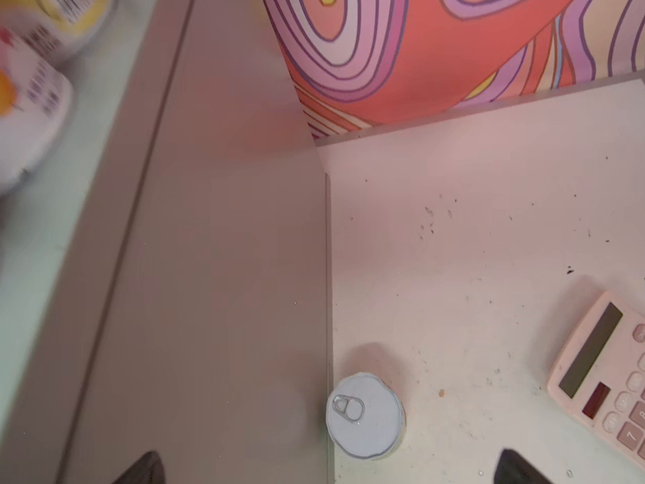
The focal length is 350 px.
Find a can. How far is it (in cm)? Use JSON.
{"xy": [366, 418], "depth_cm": 33.9}
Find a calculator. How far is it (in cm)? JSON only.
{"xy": [643, 387], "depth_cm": 32.2}
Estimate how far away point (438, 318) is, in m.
0.421
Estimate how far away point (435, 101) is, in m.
0.563
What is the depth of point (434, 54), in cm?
50.3
